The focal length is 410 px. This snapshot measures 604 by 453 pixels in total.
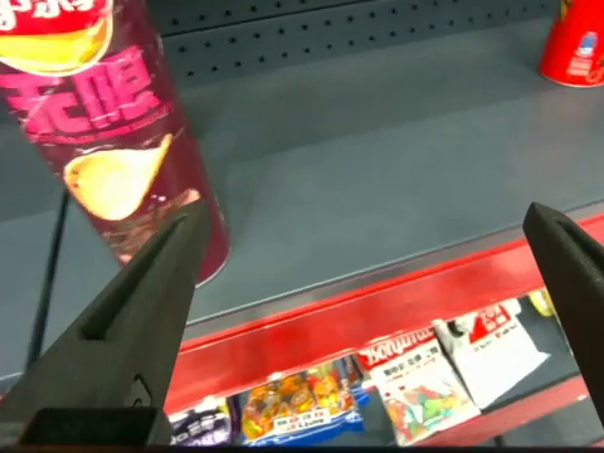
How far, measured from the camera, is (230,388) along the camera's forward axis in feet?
0.78

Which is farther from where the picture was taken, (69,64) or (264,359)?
(264,359)

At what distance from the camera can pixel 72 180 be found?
194mm

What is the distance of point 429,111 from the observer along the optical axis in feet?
1.20

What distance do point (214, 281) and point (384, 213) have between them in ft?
0.39

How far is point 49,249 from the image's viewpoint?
11.57 inches

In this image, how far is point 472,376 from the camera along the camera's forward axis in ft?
1.92

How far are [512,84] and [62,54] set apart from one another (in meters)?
0.38

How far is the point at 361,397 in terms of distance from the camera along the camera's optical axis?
598 mm

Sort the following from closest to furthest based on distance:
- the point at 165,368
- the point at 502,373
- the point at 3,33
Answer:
the point at 165,368, the point at 3,33, the point at 502,373

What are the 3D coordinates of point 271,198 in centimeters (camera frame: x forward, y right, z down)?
(30.3, -2.2, -2.0)

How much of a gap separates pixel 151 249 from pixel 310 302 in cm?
14.3

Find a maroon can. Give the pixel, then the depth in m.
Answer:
(113, 139), 0.181 m

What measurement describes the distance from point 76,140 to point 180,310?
109mm

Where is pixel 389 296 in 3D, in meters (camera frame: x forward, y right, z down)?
(0.239, 0.052, 0.041)

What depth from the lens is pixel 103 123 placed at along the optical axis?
0.17 meters

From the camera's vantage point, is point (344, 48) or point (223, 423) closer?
point (344, 48)

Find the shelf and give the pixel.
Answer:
(417, 151)

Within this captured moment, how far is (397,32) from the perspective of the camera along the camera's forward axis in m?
0.46
